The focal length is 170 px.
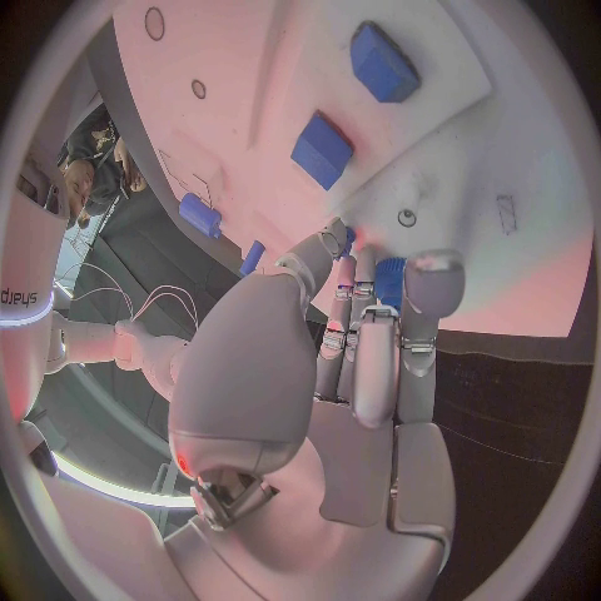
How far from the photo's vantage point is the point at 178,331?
1.006 meters

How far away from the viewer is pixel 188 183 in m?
0.152

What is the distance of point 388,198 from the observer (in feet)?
0.251

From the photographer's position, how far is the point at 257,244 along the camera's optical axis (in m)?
0.207

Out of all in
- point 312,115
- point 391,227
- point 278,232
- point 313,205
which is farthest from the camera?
point 278,232

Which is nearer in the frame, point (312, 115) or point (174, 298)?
point (312, 115)

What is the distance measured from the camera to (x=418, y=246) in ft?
0.283

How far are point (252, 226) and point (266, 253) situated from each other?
43 millimetres

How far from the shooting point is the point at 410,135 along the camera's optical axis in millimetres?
45

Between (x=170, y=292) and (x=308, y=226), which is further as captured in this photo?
(x=170, y=292)

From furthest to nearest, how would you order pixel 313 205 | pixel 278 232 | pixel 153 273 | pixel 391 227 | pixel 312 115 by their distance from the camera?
pixel 153 273
pixel 278 232
pixel 313 205
pixel 391 227
pixel 312 115

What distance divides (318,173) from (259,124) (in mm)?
54

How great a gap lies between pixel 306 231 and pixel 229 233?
189 mm

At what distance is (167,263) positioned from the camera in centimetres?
105.9

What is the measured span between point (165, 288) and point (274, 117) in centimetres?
135.7

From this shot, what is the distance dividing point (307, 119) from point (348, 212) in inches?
2.03

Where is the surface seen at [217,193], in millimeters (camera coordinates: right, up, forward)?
(-99, 100, 165)

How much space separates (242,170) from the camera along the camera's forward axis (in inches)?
4.88

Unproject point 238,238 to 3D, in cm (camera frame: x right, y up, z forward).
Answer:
(-10.7, 8.4, 26.0)

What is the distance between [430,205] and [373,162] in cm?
3.3

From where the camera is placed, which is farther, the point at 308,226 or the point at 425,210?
the point at 308,226

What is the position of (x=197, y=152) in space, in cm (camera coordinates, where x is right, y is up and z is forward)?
(-9.7, 11.0, 11.4)

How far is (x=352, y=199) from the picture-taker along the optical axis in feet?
0.297
